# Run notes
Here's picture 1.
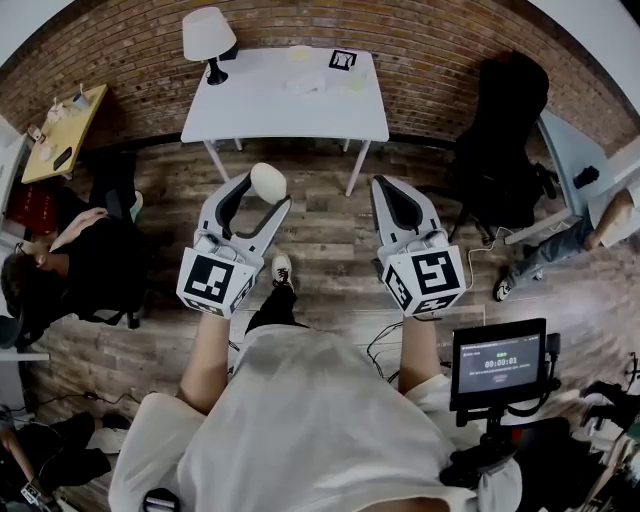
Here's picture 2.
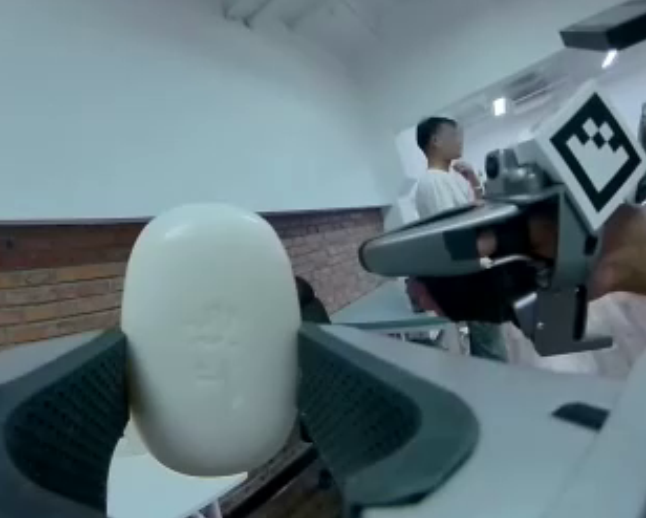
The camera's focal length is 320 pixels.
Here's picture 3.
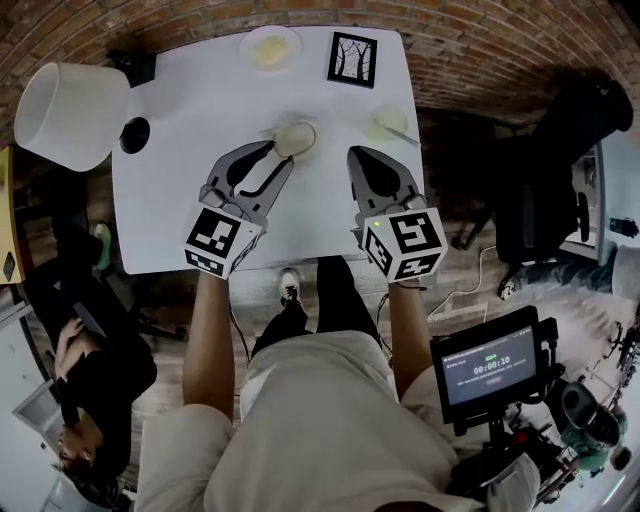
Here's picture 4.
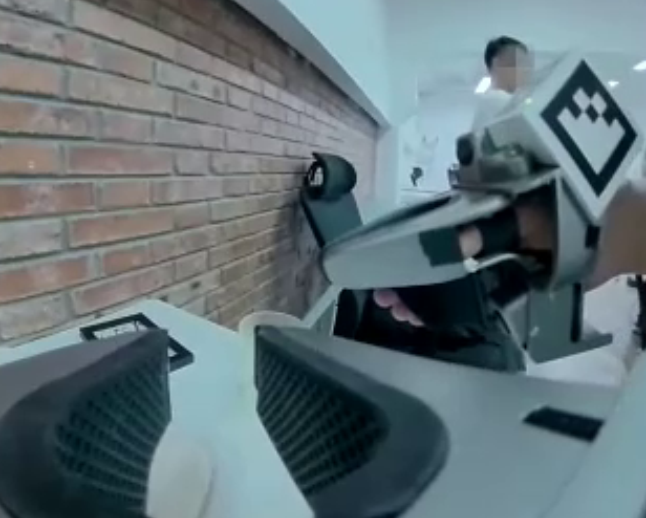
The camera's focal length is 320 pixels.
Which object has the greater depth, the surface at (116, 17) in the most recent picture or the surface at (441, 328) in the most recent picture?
surface at (116, 17) in the most recent picture
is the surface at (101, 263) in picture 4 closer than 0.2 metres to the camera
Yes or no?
No.
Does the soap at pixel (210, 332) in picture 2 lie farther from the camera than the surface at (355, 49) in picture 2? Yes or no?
No.
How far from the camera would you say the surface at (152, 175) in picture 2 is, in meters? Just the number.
1.02
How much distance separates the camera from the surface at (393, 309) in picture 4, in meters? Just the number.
0.24
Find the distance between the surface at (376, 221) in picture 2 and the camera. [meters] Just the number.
3.15
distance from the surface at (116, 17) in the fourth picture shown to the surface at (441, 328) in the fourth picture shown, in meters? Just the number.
0.60
